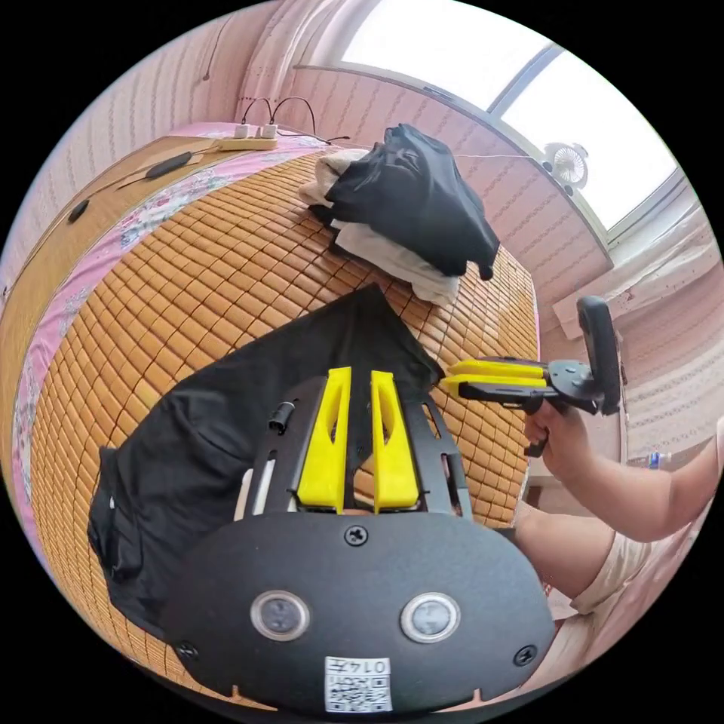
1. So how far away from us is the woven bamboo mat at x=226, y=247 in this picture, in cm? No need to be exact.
26 cm
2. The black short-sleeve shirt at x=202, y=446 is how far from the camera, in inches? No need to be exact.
7 in
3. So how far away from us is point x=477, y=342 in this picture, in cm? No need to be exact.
36 cm
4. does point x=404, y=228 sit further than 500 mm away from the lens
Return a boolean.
False
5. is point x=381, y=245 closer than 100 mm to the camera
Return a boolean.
False
